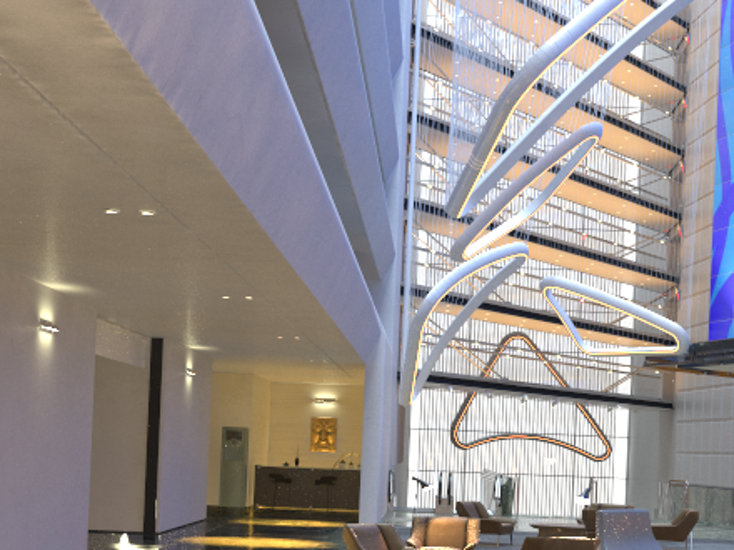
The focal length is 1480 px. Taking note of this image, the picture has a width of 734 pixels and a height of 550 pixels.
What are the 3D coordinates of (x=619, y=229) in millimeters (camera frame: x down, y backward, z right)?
(-1724, -55667, 9513)

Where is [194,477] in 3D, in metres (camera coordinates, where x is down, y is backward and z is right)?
(4.05, -29.56, -3.45)

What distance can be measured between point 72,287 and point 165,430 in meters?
8.45

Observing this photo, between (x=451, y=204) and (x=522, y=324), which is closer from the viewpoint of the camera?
(x=451, y=204)

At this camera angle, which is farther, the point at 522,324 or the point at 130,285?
the point at 522,324

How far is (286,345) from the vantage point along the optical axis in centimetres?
2718

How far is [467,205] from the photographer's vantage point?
94.1ft

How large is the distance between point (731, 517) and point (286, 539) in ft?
95.6

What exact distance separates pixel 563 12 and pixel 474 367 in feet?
44.7

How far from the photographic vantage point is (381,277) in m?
38.1

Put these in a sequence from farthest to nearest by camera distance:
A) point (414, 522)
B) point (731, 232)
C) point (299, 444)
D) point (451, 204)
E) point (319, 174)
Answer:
point (299, 444) → point (731, 232) → point (451, 204) → point (414, 522) → point (319, 174)

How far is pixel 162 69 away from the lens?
7.80 metres

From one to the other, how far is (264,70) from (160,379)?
16762 millimetres

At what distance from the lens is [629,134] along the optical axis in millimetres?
56871

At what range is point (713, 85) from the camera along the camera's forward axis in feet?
187

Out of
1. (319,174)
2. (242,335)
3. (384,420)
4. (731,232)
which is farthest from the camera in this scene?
(731,232)

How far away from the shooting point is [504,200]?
29836 millimetres

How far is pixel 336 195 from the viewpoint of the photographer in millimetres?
30422

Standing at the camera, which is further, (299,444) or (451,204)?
(299,444)

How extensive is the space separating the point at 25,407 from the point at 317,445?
25598 millimetres

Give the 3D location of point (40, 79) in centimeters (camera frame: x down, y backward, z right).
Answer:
(-98, -779, -165)

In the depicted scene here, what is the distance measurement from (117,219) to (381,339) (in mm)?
19241

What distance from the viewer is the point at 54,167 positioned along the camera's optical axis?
33.7 feet
